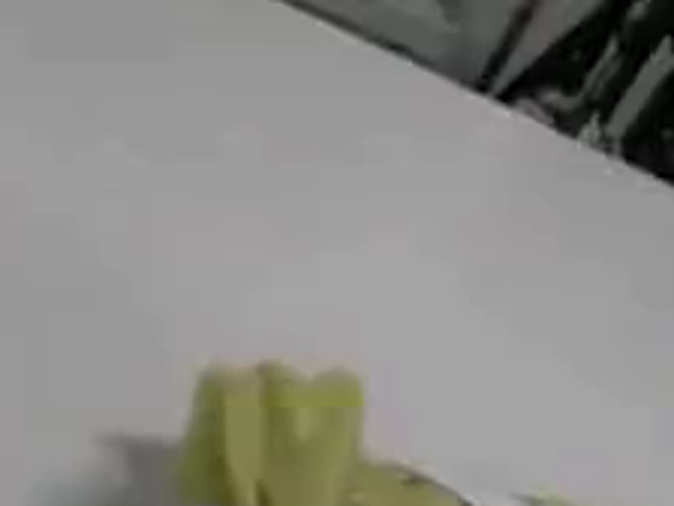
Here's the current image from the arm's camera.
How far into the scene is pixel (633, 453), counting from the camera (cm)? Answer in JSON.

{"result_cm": 36.9}

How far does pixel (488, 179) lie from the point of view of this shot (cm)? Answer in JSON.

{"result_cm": 54.7}

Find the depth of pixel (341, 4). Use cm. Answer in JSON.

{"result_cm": 107.0}

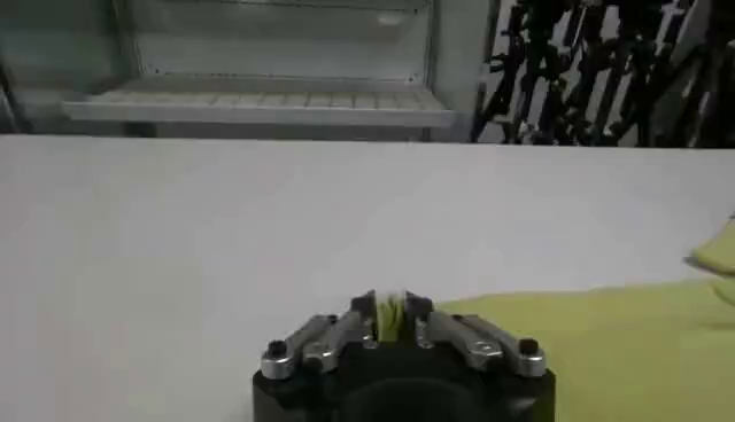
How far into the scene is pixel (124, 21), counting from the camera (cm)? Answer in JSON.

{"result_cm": 105.6}

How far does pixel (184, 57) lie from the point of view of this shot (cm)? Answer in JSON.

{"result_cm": 103.2}

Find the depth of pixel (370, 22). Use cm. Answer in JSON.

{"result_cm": 100.9}

